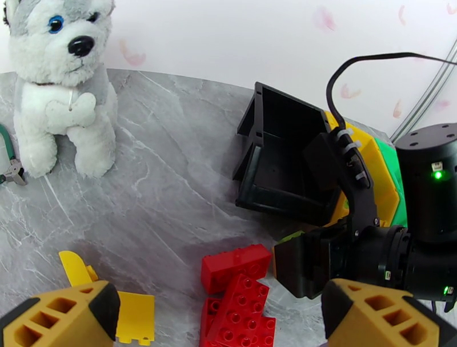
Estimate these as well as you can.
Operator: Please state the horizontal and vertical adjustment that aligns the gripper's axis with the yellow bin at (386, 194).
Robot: right: 25.0 centimetres, down: 7.3 centimetres
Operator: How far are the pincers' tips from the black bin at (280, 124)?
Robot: 31.9 centimetres
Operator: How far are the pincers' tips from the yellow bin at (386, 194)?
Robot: 32.5 centimetres
